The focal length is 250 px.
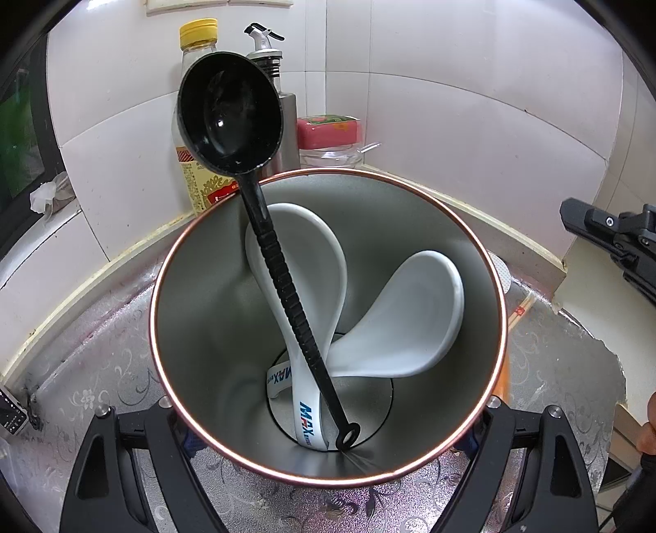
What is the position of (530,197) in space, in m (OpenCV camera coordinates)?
(0.226, -0.092, 0.206)

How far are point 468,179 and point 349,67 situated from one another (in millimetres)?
217

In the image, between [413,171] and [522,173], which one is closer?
[522,173]

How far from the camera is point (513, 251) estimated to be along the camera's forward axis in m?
0.246

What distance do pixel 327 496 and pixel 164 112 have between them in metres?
0.347

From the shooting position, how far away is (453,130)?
0.228 metres

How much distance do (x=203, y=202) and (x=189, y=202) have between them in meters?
0.078

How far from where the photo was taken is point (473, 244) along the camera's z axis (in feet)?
0.297

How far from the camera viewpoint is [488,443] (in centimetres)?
5.4

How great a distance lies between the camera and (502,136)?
192 mm

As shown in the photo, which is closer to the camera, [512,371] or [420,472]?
[420,472]

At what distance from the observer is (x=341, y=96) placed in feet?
0.951

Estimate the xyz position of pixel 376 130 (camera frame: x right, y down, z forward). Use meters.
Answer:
(0.063, -0.199, 0.295)

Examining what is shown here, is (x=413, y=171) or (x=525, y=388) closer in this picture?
(x=525, y=388)

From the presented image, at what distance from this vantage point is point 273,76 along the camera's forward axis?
0.582 feet

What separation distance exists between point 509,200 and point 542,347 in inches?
6.65

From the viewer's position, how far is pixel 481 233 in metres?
0.267

